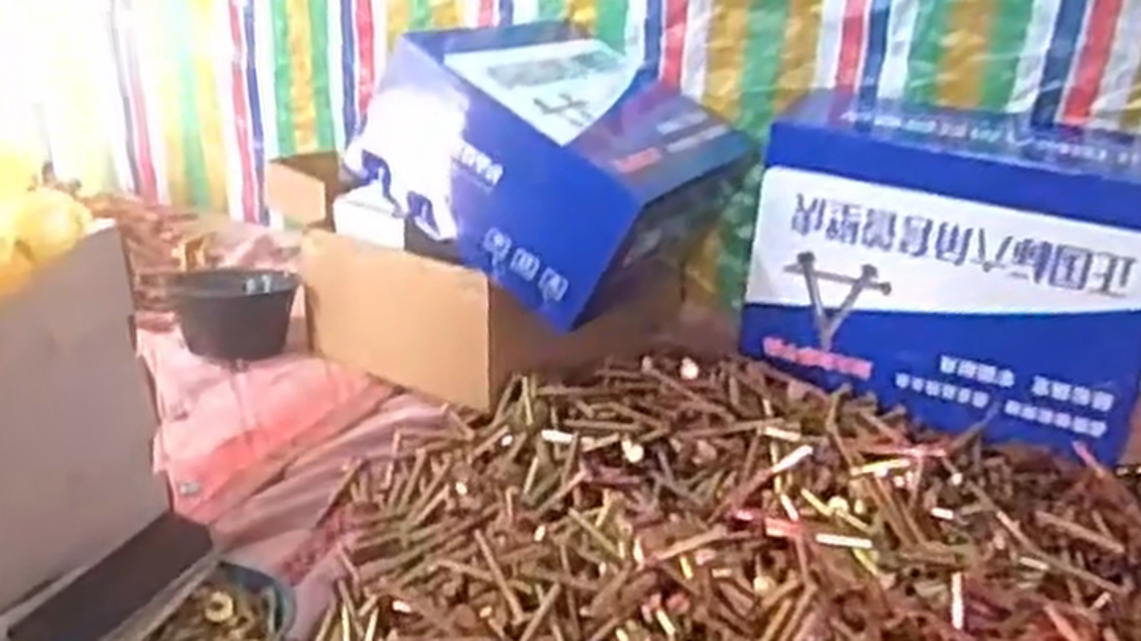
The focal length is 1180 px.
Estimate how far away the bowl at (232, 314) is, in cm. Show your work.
Edges: (166, 289), (298, 288)
Actual span ≈ 15.6 cm
Span in pixels = √((298 - 166)² + (289 - 288)²) = 132 px
Depth = focal length · actual span / span in pixels = 1180 · 15.6 / 132 = 139.5 cm
